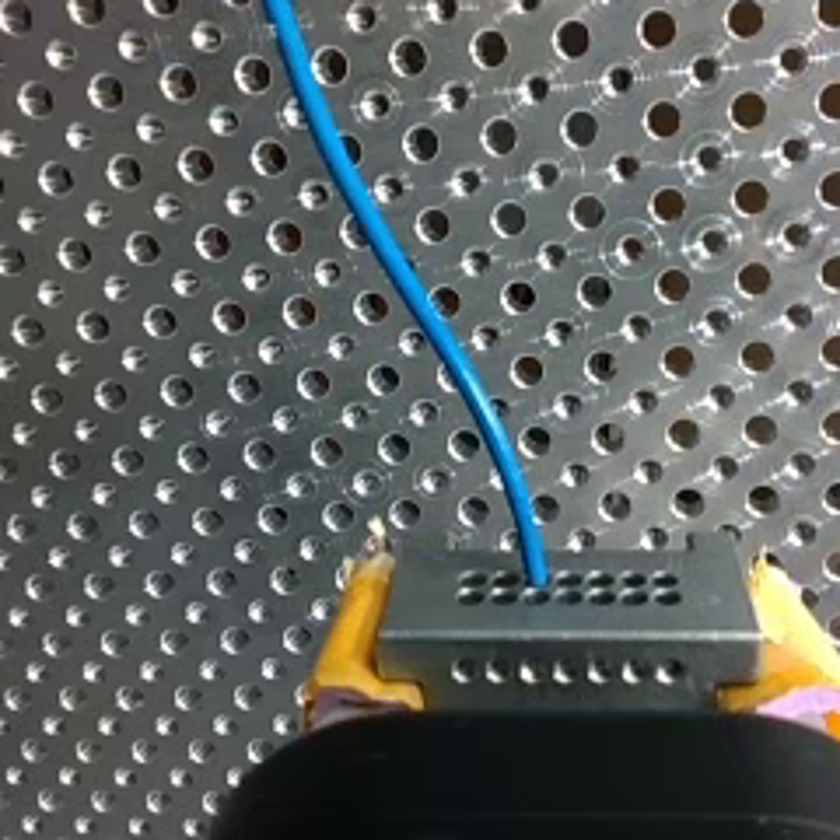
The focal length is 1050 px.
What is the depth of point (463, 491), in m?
0.29
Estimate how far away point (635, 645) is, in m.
0.12
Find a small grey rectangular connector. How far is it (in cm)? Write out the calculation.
Location: (635, 638)
Edge pixels: (383, 623), (757, 623)
Size in pixels = 757 − 383 = 374 px
True size ≈ 4.3 cm
Distance from the camera = focal length × true size ÷ size in pixels = 1050 × 4.3 ÷ 374 = 12.1 cm
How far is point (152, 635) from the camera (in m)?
0.33
